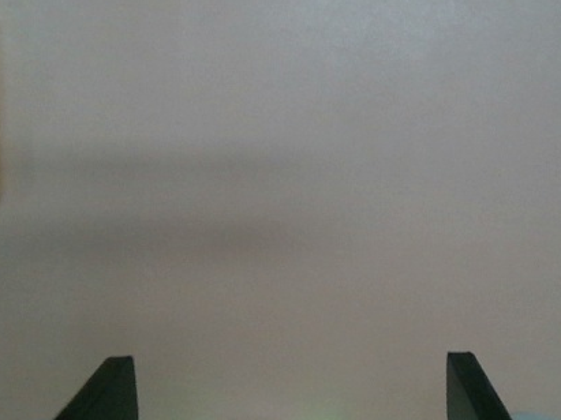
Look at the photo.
Is the point at x=59, y=38 less than 330 millimeters away from where the picture was taken? Reply YES or NO.

NO

What is the distance between the camera and the point at x=363, y=53? Use mm. Tell me briefly.

About 631 millimeters from the camera.

Length of the straight line joining the point at x=142, y=112 and the point at x=288, y=152? Use mm. Tell me briefly.

Just about 186 millimeters.

the depth at the point at x=187, y=177? Use mm. Answer in a sentence.

The depth is 679 millimeters.

What's the depth to the point at x=142, y=112? Use mm. Tell me briefly.

658 millimeters, roughly.

What's the distance from my viewpoint to the point at x=530, y=179? Use mm. Tell me briefly.

Maybe 666 millimeters.

Is the point at x=288, y=152 more distant from the camera than 1000 millimeters? Reply YES or NO.

NO

Estimate the camera's range to the point at x=336, y=240. Use mm. Tell me briefly.

Depth: 695 millimeters.

